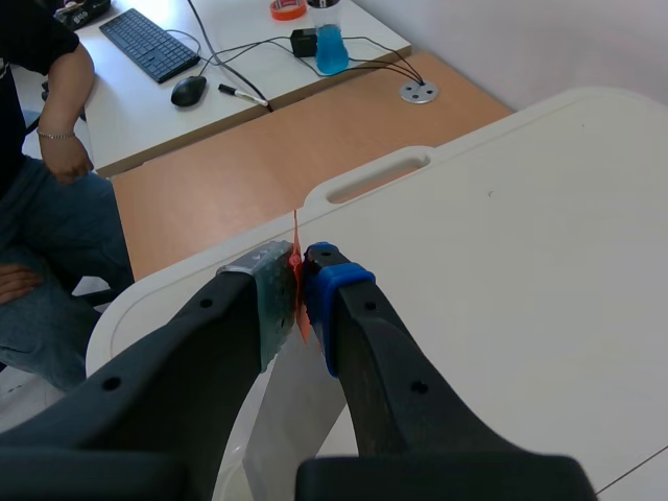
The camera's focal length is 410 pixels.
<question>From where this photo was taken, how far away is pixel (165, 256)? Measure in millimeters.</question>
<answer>631 millimeters.</answer>
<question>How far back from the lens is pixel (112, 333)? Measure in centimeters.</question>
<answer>About 30.5 centimeters.</answer>
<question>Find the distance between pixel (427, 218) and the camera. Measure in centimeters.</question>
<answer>Roughly 33.0 centimeters from the viewpoint.</answer>
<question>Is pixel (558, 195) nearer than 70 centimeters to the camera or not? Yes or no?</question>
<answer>yes</answer>
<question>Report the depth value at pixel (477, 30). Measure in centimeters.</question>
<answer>I'd say 71.5 centimeters.</answer>
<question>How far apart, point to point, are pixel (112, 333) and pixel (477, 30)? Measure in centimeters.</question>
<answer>Around 73.6 centimeters.</answer>
